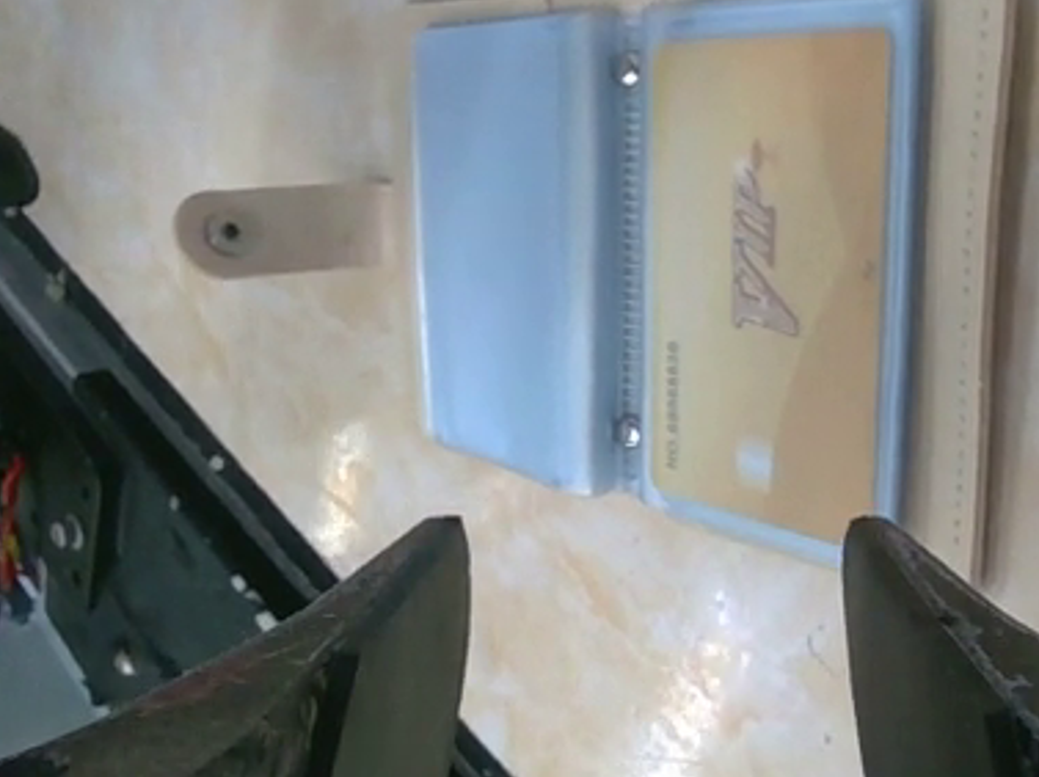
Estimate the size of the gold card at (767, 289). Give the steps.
Actual span ~ 8.5 cm
Endpoints: (767, 34), (767, 522)
Span in pixels = 522 - 34 = 488 px
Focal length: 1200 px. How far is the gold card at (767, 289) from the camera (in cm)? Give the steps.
Depth = focal length * actual span / span in pixels = 1200 * 8.5 / 488 = 20.9 cm
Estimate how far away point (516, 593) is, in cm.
28.6
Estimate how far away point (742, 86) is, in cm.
20.7
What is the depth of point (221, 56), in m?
0.340
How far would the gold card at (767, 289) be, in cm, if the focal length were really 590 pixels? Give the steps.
Depth = focal length * actual span / span in pixels = 590 * 8.5 / 488 = 10.3 cm
